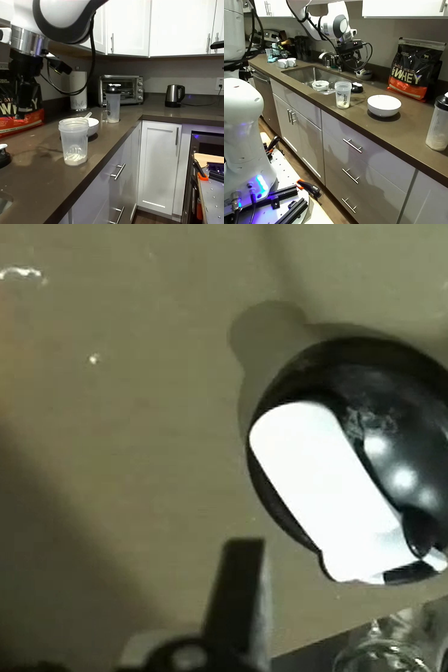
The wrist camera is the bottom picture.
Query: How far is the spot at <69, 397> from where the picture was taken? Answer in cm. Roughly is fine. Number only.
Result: 40
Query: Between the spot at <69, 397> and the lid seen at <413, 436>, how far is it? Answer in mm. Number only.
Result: 162
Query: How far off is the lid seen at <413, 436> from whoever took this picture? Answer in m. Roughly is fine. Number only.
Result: 0.31
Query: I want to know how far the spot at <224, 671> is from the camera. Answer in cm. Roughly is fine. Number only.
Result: 11
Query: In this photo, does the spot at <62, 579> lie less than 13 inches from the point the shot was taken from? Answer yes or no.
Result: no
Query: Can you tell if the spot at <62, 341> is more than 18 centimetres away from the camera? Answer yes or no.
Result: yes
